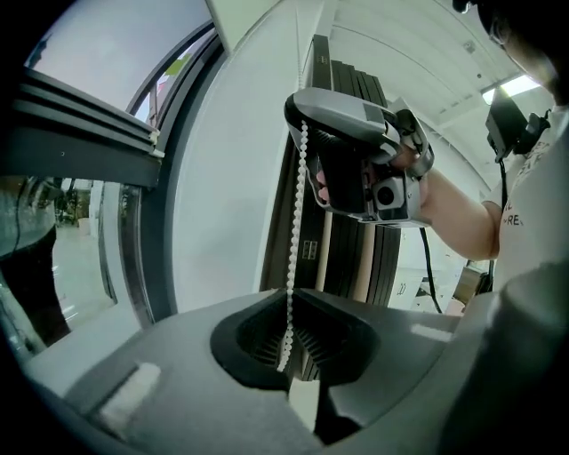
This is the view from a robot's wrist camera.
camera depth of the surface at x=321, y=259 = 14.0 inches.
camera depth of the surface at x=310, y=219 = 13.1 inches.
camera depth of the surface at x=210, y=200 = 11.4 inches.
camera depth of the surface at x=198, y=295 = 12.7 inches.
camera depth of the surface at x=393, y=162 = 4.4 inches.
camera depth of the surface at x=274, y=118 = 10.3 inches.
